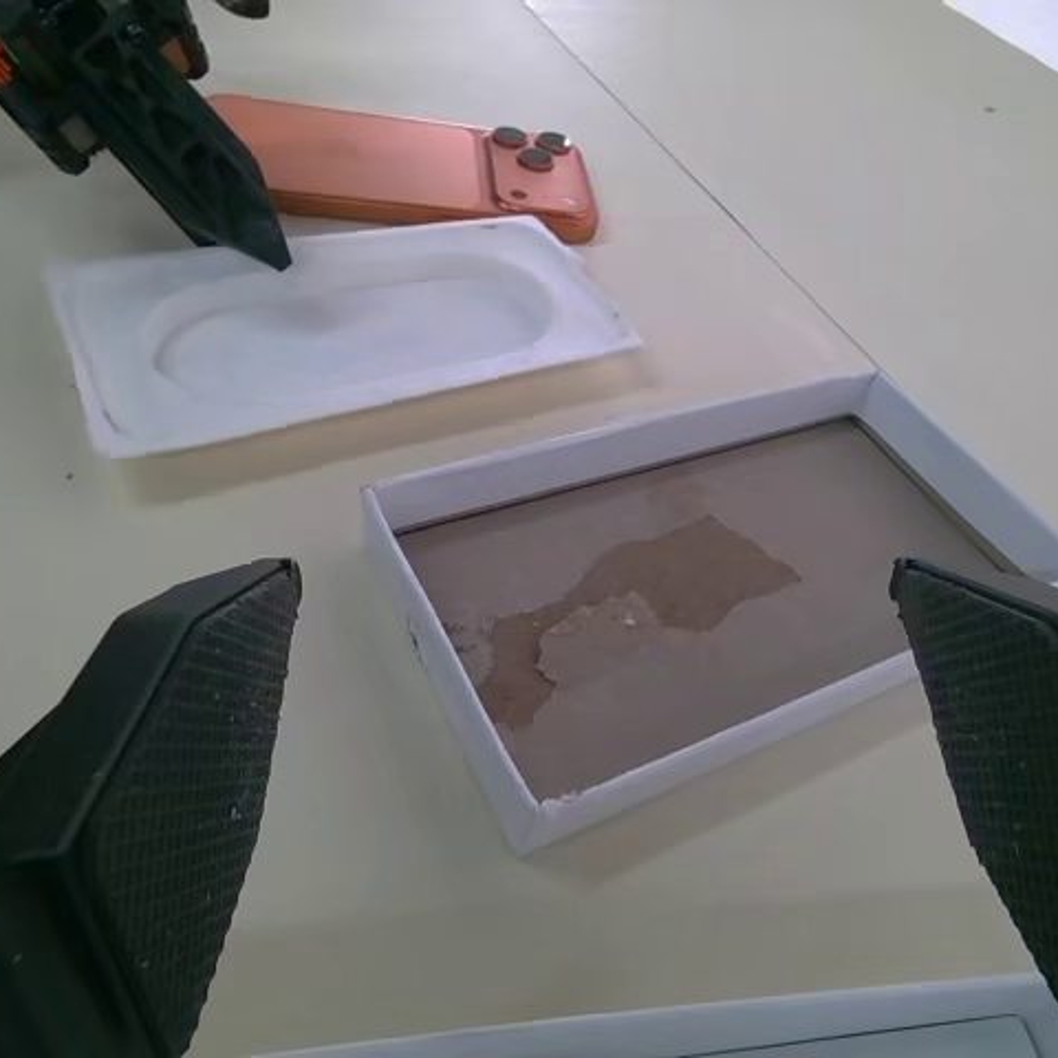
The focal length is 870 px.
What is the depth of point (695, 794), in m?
0.191
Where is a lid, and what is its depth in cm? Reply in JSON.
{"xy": [197, 347], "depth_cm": 26.7}
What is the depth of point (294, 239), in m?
0.309
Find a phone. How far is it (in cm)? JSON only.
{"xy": [336, 164], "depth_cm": 34.4}
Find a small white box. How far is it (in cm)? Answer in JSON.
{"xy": [428, 497], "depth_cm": 23.3}
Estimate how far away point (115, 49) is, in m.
0.245
